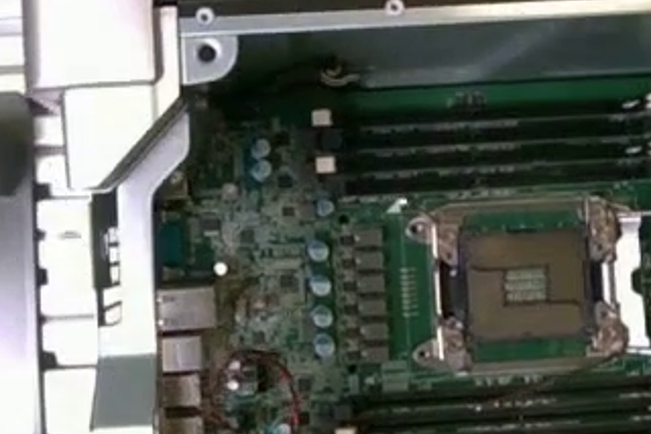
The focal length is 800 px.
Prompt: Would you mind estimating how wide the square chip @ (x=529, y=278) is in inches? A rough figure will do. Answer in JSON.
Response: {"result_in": 2}

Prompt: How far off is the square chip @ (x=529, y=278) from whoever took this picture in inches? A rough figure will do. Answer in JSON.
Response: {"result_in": 14}

